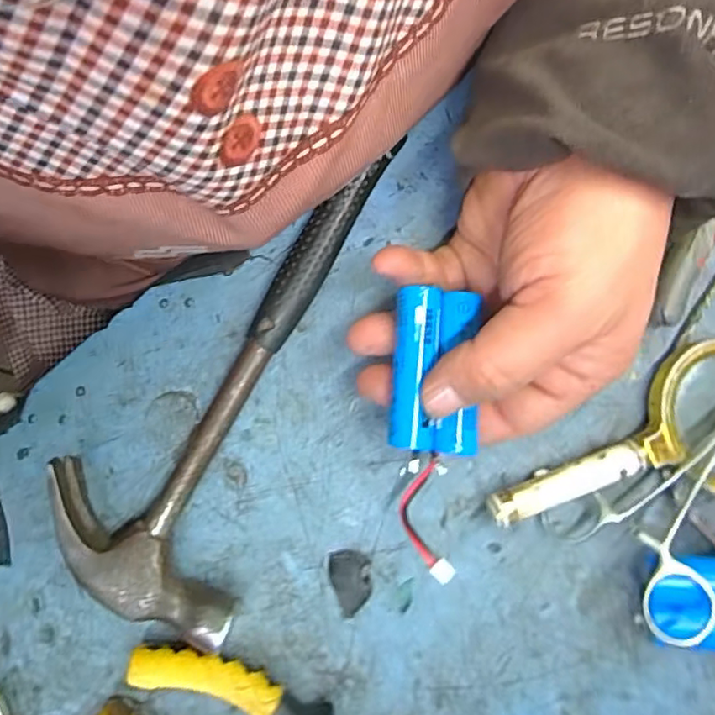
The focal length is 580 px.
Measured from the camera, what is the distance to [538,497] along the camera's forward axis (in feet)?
0.864

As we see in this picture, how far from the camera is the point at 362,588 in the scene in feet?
0.897

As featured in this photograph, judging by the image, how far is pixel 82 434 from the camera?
0.903 feet

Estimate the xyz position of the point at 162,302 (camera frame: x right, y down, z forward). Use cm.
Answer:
(-9.7, -2.9, 27.9)

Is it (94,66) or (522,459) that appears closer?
(94,66)

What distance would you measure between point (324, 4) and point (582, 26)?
4.12 inches

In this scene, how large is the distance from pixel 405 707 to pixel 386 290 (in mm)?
179

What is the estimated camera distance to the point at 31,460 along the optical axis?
273 mm

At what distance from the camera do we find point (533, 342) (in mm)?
208

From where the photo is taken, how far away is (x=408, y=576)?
27.7 cm

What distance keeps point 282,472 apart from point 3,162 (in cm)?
17.5

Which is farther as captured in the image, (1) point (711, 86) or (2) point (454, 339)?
(2) point (454, 339)

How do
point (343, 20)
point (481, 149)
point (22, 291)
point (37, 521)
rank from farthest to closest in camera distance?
point (22, 291) > point (37, 521) > point (481, 149) > point (343, 20)

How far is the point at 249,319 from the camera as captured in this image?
0.920ft

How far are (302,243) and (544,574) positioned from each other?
0.598 ft

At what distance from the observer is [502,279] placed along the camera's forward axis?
0.223 metres

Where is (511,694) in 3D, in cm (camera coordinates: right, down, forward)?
(6.4, 13.8, 27.7)

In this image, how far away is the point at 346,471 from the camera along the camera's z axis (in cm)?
28.0

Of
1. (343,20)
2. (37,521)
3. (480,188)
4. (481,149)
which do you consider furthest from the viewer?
(37,521)

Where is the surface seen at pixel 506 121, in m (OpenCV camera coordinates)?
(0.055, -0.089, 0.207)

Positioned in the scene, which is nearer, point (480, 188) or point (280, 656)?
point (480, 188)

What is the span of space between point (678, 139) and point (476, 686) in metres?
0.234
